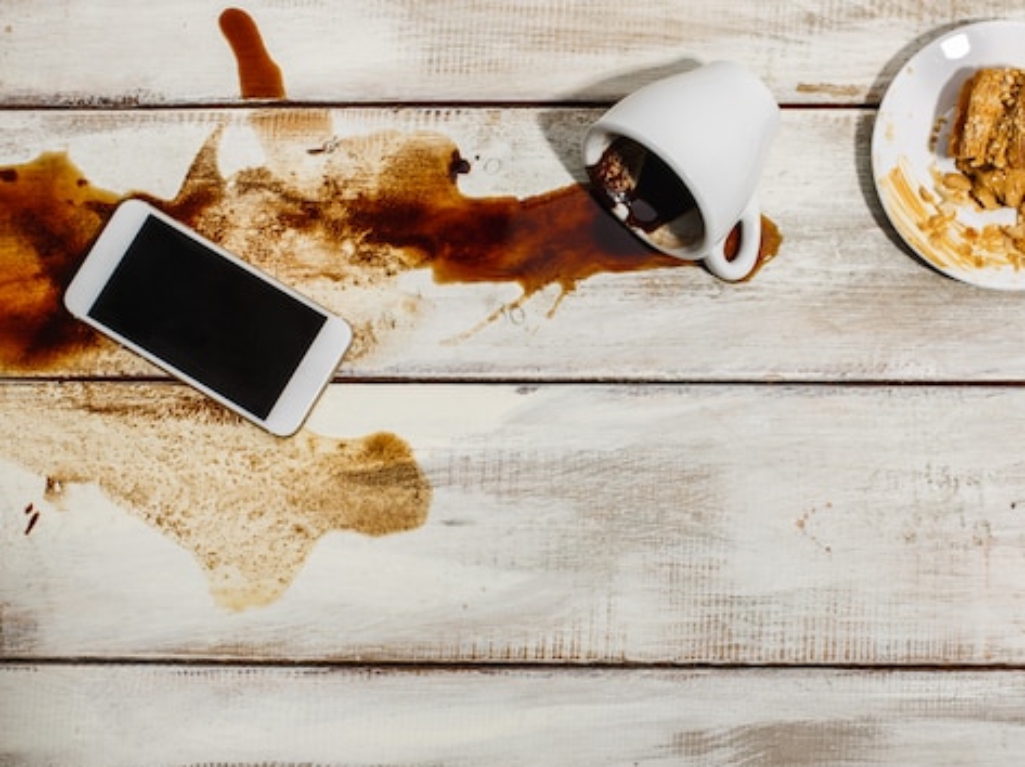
[request] What depth would a depth sensor at the camera report for the white ceramic cup located at column 701, row 157? (Unit: cm) Reply in plain English.
[reply] In camera coordinates, the white ceramic cup located at column 701, row 157 has a depth of 70.5 centimetres.
[request] Estimate depth: the smartphone. (Unit: cm) Reply in plain English.
[reply] From the viewpoint of this photo, the smartphone is 79.5 centimetres away.
[request] How far off is the layered pastry located at column 1013, row 133 from whoever took this picture? (Unit: cm) Reply in plain English.
[reply] The camera sees the layered pastry located at column 1013, row 133 at a depth of 76.2 centimetres.
[request] How far away from the viewer does the point at column 349, row 59 sit? (Unit: cm) Reply in plain English.
[reply] The distance between the camera and the point at column 349, row 59 comes out to 82.6 centimetres.
[request] What is the distance between the camera and the point at column 748, row 579? (Unit: cm) Reply in plain English.
[reply] The estimated depth of the point at column 748, row 579 from the camera is 80.5 centimetres.
[request] please estimate depth for the point at column 120, row 102
(Unit: cm) Reply in plain English.
[reply] By my estimate, the point at column 120, row 102 is 82.5 centimetres from the camera.
